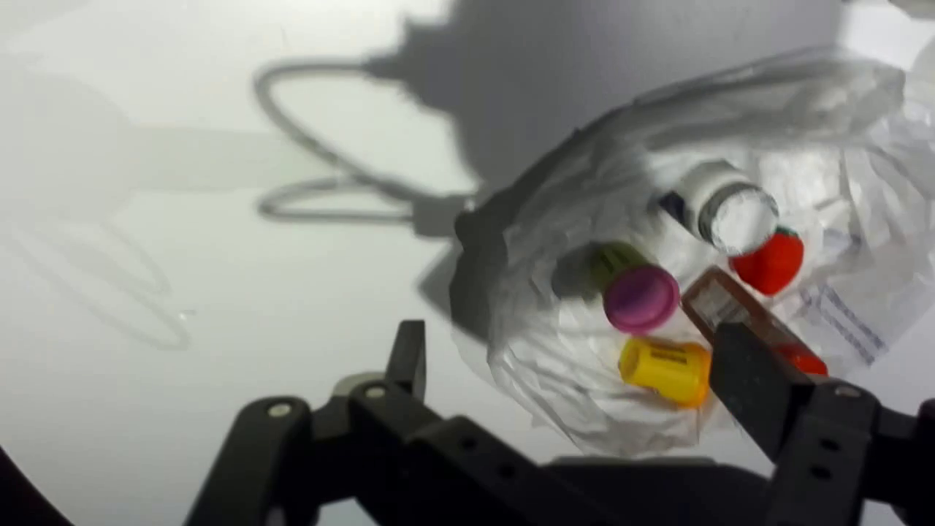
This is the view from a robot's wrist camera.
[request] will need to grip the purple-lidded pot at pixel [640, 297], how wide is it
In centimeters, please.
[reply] 5.1 centimeters
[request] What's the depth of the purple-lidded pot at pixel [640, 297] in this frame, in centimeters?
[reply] 35.7 centimeters
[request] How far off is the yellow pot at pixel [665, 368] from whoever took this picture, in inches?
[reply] 16.1 inches
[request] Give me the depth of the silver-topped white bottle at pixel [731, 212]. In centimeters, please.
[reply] 30.1 centimeters
